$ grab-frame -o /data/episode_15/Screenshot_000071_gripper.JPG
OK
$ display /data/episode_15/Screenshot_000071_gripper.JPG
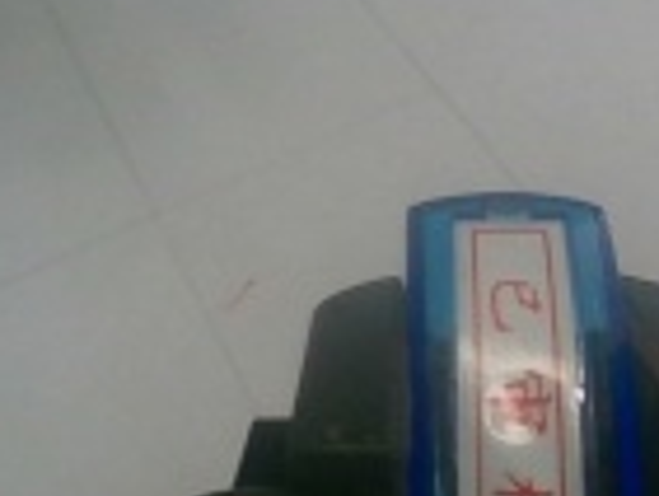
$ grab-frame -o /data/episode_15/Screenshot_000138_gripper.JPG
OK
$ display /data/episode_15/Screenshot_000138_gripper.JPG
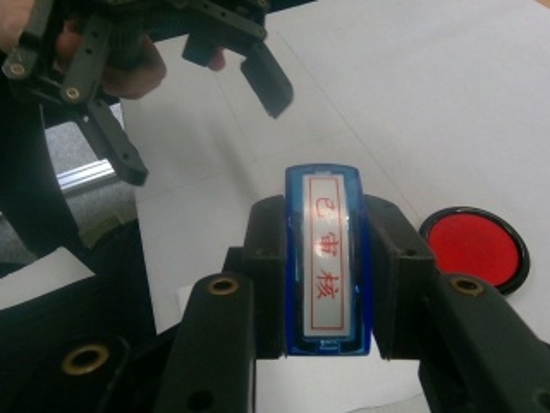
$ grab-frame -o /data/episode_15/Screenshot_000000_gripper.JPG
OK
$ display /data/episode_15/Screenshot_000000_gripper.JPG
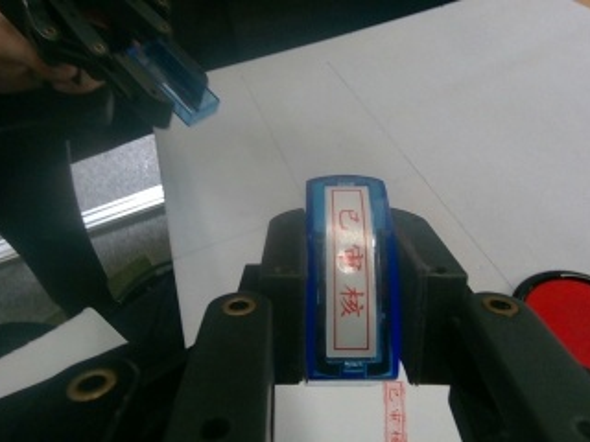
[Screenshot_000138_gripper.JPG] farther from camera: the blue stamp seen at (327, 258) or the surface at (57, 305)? The surface at (57, 305)
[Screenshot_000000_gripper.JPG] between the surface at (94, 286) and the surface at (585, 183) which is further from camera The surface at (94, 286)
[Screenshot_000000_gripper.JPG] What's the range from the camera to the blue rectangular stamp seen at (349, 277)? Approximately 3.3in
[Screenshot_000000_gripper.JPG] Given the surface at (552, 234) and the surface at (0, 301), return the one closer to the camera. The surface at (552, 234)
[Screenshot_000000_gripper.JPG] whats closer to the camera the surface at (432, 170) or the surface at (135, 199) The surface at (432, 170)
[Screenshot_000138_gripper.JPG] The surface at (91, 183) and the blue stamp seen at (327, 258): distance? Approximately 55.2in
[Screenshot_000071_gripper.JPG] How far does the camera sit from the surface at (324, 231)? Approximately 11.1in
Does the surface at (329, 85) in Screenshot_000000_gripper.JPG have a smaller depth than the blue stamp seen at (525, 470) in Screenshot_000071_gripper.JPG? No
